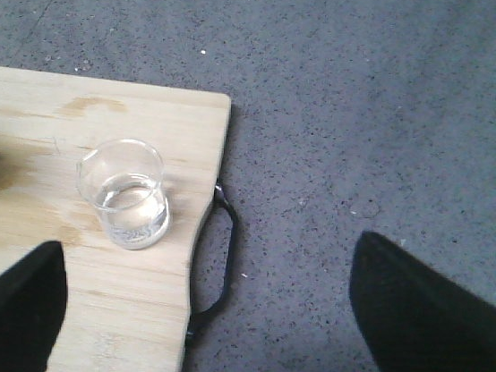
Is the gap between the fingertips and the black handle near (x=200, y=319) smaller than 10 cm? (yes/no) no
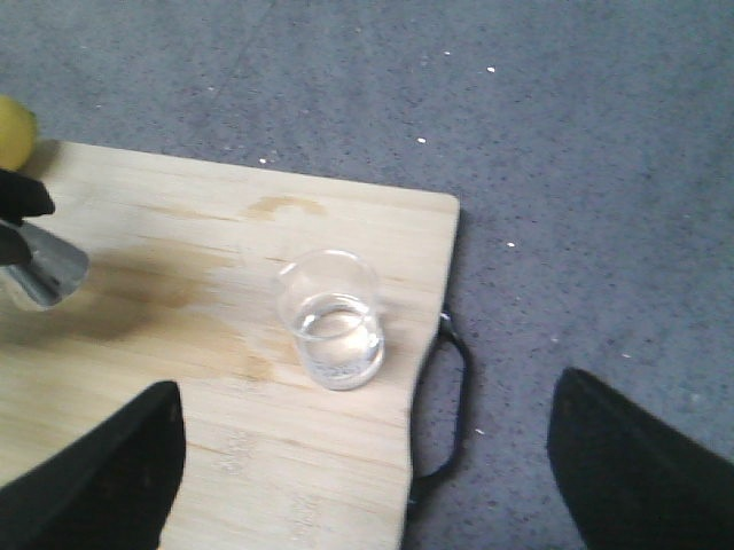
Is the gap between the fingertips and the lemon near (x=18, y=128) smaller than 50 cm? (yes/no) yes
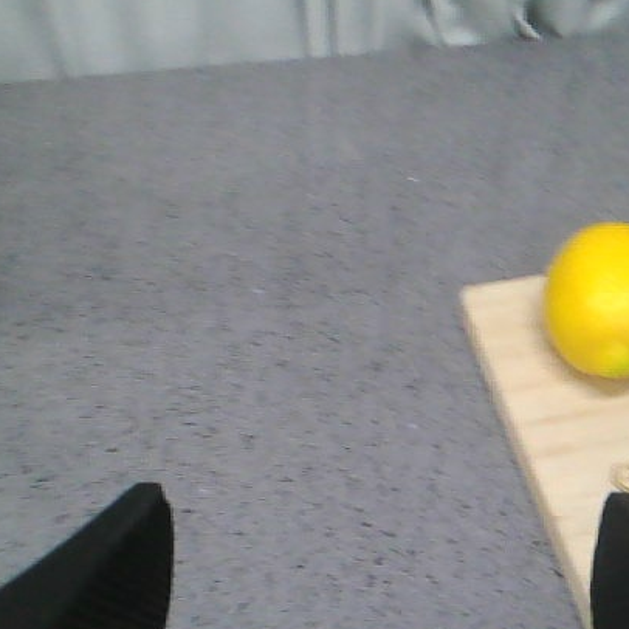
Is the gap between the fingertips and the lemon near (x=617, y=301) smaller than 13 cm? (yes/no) no
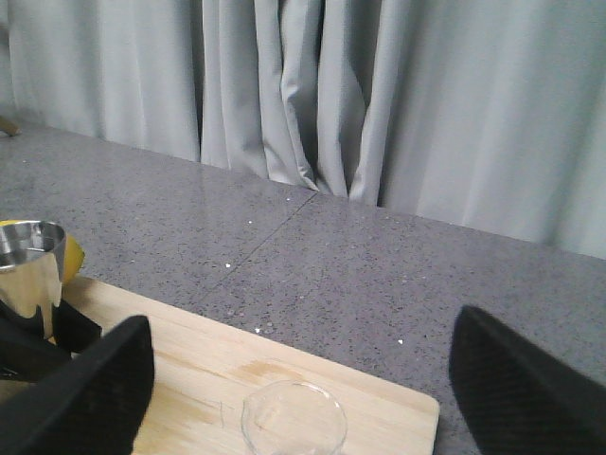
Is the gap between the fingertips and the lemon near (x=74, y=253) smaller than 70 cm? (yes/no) yes
